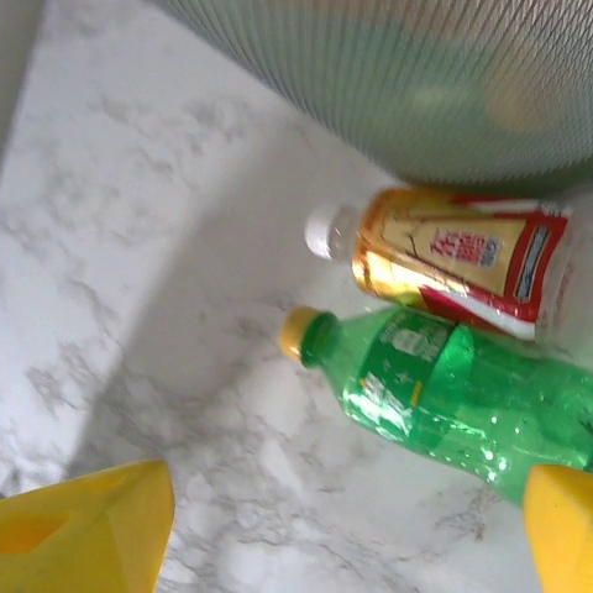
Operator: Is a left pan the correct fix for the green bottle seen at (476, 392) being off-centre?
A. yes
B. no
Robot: B. no
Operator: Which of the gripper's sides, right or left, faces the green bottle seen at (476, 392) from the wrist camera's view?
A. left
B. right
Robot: B. right
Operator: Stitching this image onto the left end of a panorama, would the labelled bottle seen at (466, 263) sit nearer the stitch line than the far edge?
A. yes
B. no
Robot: A. yes
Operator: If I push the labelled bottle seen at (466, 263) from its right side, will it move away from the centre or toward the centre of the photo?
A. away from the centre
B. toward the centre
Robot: B. toward the centre
